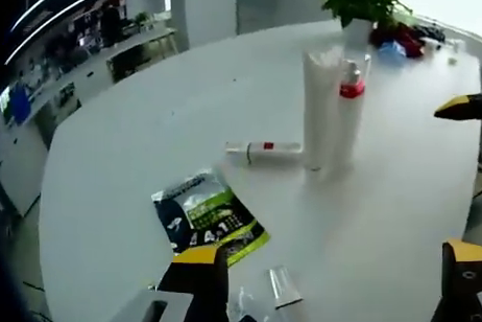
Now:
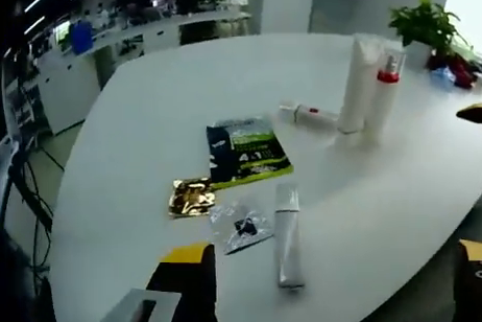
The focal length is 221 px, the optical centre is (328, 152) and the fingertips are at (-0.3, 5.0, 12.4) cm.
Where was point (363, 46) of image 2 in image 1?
[316, 60]
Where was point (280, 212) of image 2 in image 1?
[281, 308]
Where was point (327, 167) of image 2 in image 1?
[304, 218]
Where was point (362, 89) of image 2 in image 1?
[326, 116]
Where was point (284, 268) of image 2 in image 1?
out of view
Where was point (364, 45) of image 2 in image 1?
[317, 59]
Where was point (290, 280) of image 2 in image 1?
out of view
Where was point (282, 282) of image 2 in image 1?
out of view
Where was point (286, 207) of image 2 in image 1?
[286, 300]
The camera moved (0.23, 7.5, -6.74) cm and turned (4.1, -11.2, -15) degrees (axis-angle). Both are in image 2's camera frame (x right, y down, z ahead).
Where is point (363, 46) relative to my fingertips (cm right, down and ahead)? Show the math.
Same point in image 1: (316, 60)
Lens distortion: too large to triangulate
Estimated depth ≈ 26.5 cm
Right of the camera ≈ 4.7 cm
Down from the camera ≈ -13.9 cm
Offset = (right, down, depth) - fingertips = (4.7, -13.9, 26.5) - (-0.3, 5.0, 12.4) = (5.0, -18.9, 14.1) cm
Between the fingers? no
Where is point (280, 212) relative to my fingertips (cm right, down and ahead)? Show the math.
Same point in image 1: (281, 308)
Lens distortion: too large to triangulate
Estimated depth ≈ 22.6 cm
Right of the camera ≈ -5.1 cm
Down from the camera ≈ 6.4 cm
Offset = (right, down, depth) - fingertips = (-5.1, 6.4, 22.6) - (-0.3, 5.0, 12.4) = (-4.8, 1.4, 10.2) cm
Between the fingers? no
